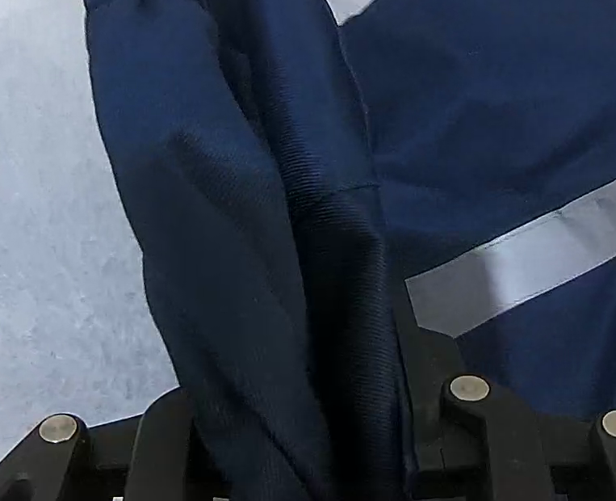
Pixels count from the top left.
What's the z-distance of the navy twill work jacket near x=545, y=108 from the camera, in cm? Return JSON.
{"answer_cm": 17}
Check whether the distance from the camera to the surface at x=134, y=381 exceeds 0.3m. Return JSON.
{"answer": false}
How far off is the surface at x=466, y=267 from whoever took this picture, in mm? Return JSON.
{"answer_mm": 159}
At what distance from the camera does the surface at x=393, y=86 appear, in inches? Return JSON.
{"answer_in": 7}
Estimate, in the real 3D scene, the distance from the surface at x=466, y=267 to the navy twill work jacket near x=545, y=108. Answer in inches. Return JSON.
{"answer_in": 3}
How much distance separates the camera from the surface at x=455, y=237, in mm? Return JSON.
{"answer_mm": 162}
